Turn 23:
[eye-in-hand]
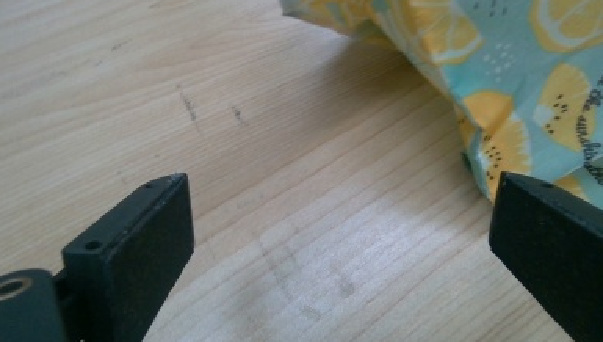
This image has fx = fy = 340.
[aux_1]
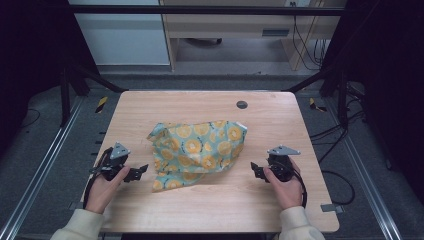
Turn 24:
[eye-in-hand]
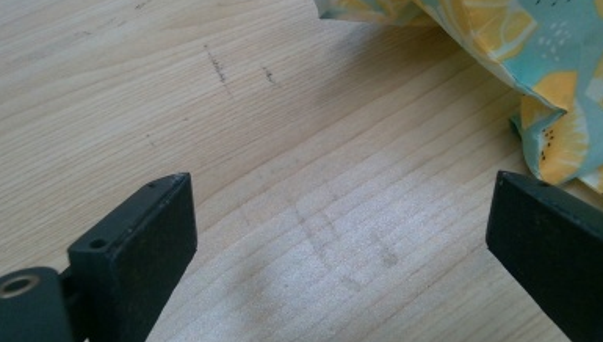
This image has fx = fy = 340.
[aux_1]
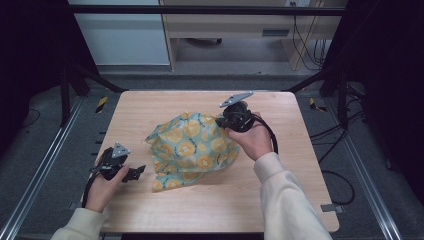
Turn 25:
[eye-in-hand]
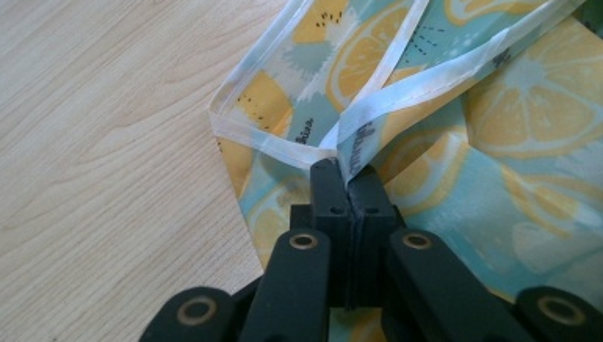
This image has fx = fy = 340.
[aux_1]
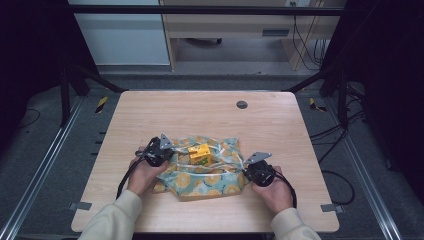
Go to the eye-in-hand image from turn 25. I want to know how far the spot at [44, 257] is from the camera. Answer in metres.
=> ~0.136 m.
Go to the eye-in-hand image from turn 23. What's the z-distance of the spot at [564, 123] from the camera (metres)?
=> ~0.131 m.
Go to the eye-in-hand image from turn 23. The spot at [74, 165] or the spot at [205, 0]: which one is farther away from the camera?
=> The spot at [205, 0].
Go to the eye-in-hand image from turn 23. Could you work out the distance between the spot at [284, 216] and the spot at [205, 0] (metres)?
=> ~0.169 m.
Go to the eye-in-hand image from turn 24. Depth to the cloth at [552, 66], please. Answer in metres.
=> ~0.127 m.
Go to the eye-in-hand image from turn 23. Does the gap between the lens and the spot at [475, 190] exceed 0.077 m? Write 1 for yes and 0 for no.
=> 1
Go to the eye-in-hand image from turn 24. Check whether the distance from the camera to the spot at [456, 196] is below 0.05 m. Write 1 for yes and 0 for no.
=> 0
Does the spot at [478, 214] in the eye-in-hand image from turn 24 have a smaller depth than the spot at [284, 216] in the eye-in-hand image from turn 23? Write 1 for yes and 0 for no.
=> 1
